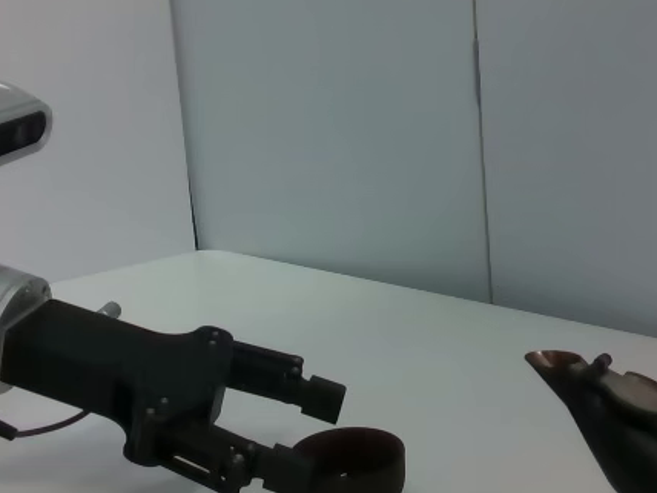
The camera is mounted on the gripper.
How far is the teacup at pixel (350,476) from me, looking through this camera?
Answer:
39.7cm
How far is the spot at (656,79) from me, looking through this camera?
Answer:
60.7cm
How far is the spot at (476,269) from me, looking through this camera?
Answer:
76.0cm
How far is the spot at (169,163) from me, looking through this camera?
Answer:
99.9cm
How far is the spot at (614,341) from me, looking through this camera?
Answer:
62.3cm
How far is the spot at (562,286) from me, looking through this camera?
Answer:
70.0cm
